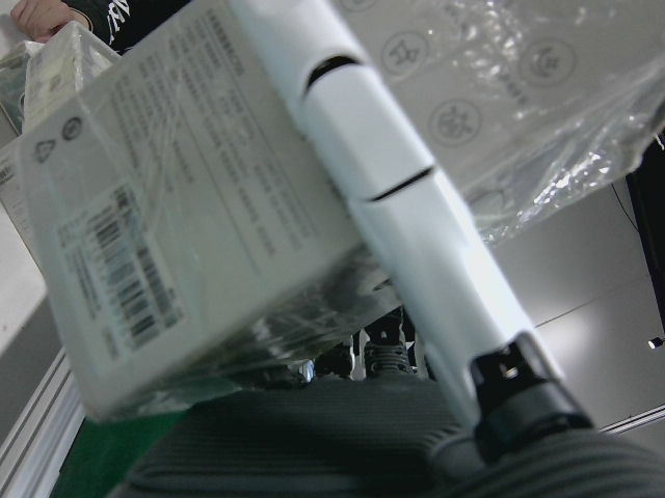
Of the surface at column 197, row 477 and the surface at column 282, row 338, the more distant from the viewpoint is the surface at column 282, row 338.
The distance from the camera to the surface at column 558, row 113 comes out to 9 cm.
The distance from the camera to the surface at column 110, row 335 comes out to 10 cm.
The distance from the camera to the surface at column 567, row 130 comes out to 9 cm.
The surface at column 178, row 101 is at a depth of 10 cm.
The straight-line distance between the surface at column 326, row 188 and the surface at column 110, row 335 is 5 cm.
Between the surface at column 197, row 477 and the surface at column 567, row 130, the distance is 9 cm.
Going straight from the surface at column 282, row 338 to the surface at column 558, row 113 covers 7 cm.
